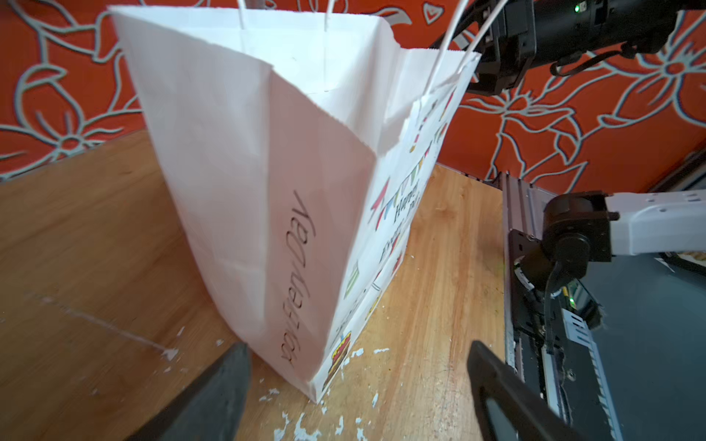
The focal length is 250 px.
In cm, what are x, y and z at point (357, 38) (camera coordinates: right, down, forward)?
(0.1, -14.4, 21.7)

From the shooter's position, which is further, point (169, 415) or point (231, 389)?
point (231, 389)

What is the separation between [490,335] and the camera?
1.092 ft

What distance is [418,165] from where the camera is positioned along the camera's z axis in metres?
0.160

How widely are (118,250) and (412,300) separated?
388 mm

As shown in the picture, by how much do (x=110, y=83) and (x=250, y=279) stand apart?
51.5 centimetres

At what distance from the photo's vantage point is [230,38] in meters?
0.139

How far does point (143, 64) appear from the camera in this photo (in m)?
0.108

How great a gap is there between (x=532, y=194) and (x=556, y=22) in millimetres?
459

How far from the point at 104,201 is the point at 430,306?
0.490 meters

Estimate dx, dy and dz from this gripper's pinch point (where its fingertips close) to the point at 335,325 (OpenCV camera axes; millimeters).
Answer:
(-13, 16, 60)

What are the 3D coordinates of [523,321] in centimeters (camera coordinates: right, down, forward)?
(23.7, 14.5, 35.2)

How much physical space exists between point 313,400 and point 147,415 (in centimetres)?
14.5

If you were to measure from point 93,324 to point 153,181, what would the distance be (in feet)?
0.728

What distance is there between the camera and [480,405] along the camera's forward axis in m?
0.085

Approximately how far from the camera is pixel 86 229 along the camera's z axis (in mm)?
325

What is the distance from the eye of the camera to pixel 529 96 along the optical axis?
0.530m

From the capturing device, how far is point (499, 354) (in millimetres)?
318

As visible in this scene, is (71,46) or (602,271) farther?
(602,271)

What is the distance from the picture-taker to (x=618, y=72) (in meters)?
0.457

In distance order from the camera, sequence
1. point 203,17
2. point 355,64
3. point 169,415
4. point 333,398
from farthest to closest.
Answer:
1. point 333,398
2. point 355,64
3. point 203,17
4. point 169,415

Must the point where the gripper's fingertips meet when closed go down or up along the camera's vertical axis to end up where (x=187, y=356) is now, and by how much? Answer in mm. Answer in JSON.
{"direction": "down", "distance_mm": 87}

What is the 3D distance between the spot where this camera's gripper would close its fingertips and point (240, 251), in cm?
10.5

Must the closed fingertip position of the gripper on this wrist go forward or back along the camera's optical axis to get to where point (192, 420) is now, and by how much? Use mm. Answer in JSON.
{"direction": "back", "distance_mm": 27}

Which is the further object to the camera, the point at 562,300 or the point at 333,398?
the point at 562,300

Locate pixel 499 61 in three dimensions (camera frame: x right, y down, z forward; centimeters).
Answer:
(14.5, -14.5, 25.1)

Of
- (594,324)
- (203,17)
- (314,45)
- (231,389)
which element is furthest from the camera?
(594,324)
